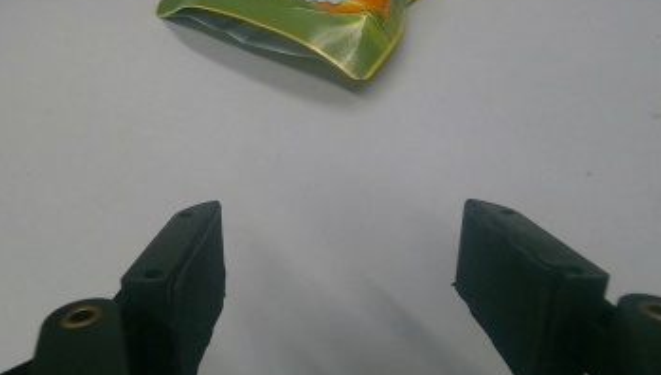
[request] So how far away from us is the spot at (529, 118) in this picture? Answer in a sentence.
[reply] Relative to the camera, the spot at (529, 118) sits at a depth of 17.1 cm.
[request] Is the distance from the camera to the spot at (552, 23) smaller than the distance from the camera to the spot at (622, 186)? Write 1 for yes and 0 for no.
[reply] 0
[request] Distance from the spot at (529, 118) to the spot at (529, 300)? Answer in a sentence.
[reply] Going straight from the spot at (529, 300) to the spot at (529, 118) covers 11.6 cm.
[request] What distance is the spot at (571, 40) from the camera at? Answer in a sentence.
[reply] From the lens, the spot at (571, 40) is about 19.9 cm away.
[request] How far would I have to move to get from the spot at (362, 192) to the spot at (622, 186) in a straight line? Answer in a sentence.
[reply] The actual distance between the spot at (362, 192) and the spot at (622, 186) is close to 9.0 cm.
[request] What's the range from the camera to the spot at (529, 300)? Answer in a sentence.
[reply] Along the camera's viewing axis, the spot at (529, 300) is 7.4 cm out.
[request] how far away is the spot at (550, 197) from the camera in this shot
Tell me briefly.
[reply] The spot at (550, 197) is at a depth of 14.8 cm.
